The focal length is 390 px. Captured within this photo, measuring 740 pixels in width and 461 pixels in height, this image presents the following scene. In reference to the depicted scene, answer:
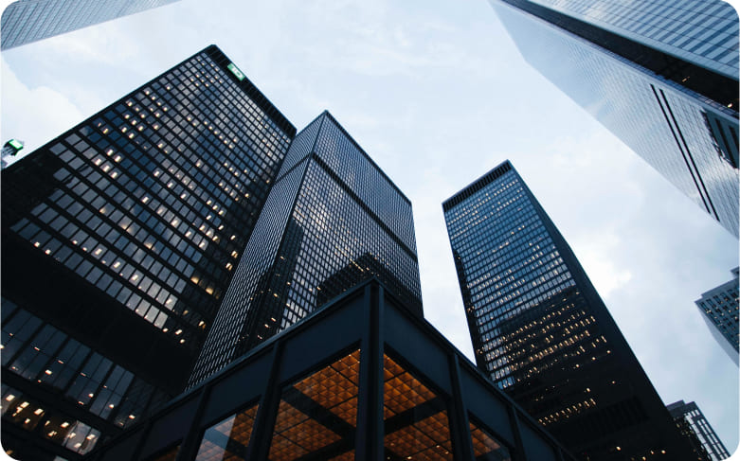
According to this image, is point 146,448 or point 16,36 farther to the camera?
point 16,36

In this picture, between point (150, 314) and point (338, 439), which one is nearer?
point (338, 439)

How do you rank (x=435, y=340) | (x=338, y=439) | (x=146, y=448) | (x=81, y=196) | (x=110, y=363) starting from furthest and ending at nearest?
1. (x=81, y=196)
2. (x=110, y=363)
3. (x=146, y=448)
4. (x=435, y=340)
5. (x=338, y=439)

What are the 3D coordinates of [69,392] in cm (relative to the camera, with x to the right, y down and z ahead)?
(-3620, 1953, 4731)

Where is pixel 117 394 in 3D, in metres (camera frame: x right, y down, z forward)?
(-33.51, 21.71, 52.00)

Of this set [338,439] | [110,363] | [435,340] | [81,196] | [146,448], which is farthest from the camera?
[81,196]

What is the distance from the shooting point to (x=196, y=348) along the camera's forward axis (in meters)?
65.9

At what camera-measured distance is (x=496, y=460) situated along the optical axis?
682 inches

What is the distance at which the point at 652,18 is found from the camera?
6397 cm

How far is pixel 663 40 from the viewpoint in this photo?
59.4 meters

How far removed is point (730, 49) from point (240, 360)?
65.9 meters

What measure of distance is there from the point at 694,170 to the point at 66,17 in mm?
125919

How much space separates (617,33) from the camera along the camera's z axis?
69.8 m

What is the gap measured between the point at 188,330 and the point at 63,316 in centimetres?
1863

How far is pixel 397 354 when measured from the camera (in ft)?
48.1

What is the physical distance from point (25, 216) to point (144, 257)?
16.9 m

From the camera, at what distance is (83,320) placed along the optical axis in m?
53.3

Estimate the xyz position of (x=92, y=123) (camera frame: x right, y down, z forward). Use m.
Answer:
(-51.94, -20.03, 73.44)

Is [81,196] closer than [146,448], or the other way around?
[146,448]

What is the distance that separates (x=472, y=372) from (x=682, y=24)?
226 feet

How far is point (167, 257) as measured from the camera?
70000mm

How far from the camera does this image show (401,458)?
13.6 metres

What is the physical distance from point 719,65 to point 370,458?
64.0m
